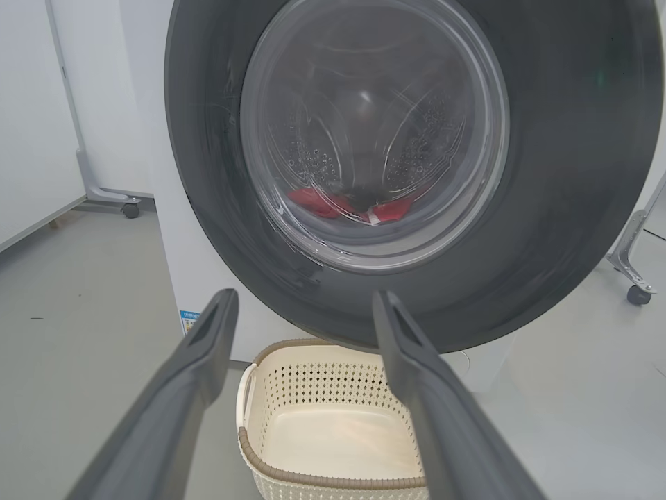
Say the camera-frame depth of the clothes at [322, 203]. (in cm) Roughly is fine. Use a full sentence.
The distance from the camera to the clothes at [322, 203] is 54cm.
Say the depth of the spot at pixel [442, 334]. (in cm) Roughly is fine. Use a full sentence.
The distance from the camera to the spot at pixel [442, 334] is 39cm.
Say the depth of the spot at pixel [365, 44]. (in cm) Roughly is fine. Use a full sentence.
The distance from the camera to the spot at pixel [365, 44] is 43cm.
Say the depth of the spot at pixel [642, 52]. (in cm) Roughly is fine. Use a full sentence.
The distance from the camera to the spot at pixel [642, 52] is 22cm.
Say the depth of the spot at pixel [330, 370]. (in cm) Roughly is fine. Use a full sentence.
The distance from the camera to the spot at pixel [330, 370] is 59cm.
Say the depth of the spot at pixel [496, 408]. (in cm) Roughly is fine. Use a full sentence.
The distance from the camera to the spot at pixel [496, 408] is 66cm.
